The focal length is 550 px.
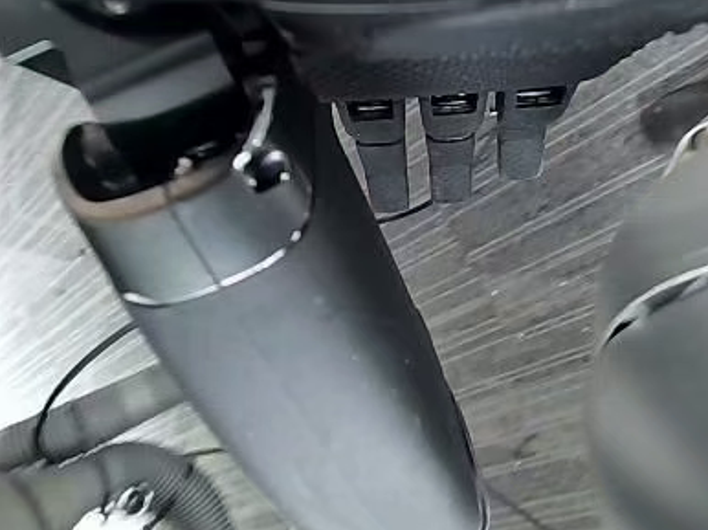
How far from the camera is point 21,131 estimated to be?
1028 mm

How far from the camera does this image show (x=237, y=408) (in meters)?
0.07

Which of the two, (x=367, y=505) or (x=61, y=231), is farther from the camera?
(x=61, y=231)

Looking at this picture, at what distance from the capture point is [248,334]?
2.57 inches

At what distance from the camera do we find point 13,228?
113.2 cm

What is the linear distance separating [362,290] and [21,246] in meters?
1.25

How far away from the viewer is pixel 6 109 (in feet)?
3.38

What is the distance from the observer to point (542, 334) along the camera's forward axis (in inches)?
25.86

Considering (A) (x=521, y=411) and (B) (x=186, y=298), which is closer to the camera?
(B) (x=186, y=298)

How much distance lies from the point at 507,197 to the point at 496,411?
284 mm

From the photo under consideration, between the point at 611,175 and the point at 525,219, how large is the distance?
0.341 ft

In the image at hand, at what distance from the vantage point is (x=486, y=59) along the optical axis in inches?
2.45

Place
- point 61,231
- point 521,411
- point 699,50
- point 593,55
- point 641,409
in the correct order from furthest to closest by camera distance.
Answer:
point 61,231, point 521,411, point 699,50, point 641,409, point 593,55

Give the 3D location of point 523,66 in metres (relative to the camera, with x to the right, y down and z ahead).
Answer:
(0.020, -0.023, 0.064)

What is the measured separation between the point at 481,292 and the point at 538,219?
0.12 m

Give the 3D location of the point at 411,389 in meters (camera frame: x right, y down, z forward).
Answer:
(0.008, 0.017, 0.077)

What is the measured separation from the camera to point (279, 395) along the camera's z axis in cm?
7.0

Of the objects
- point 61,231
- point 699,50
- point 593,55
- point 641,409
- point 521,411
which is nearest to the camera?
point 593,55

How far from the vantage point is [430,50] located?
60 mm

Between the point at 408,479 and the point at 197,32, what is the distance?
6.3 centimetres

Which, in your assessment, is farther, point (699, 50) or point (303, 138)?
point (699, 50)

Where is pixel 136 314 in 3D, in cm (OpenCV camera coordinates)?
(-2.5, 0.6, 6.5)

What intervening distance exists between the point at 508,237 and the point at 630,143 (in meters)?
0.16
